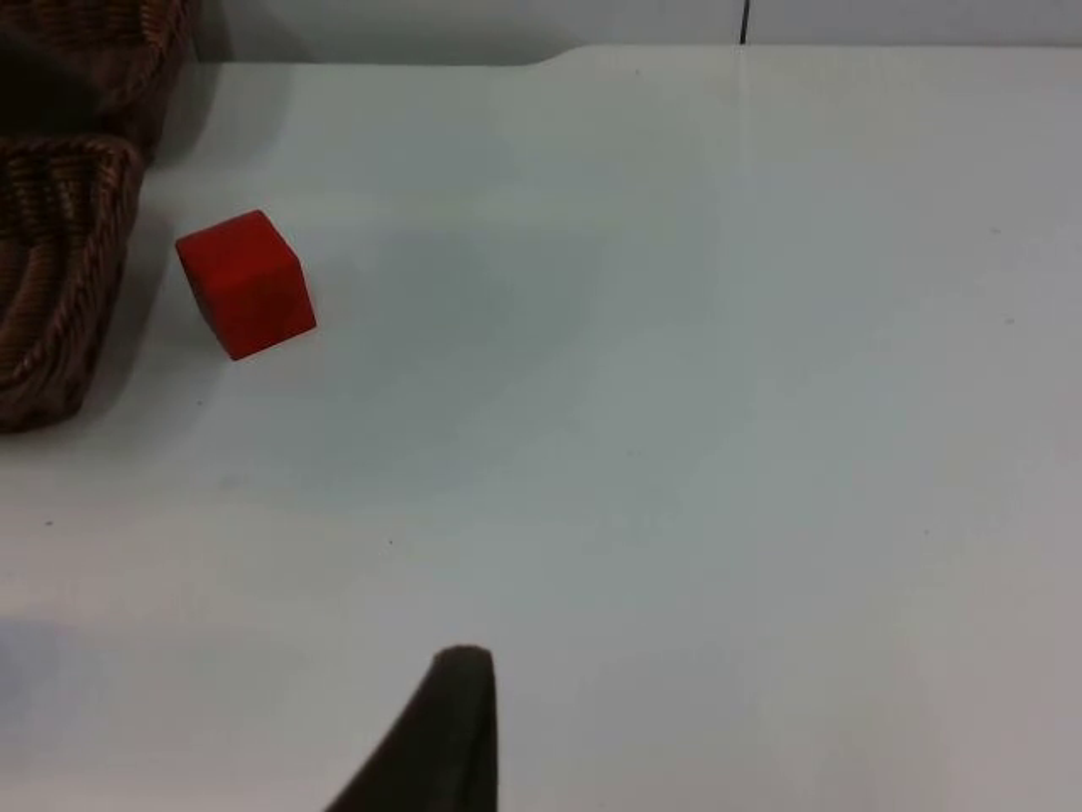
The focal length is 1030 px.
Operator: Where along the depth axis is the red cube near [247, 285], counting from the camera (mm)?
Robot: 515 mm
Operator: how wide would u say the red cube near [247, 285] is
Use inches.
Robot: 2.3 in
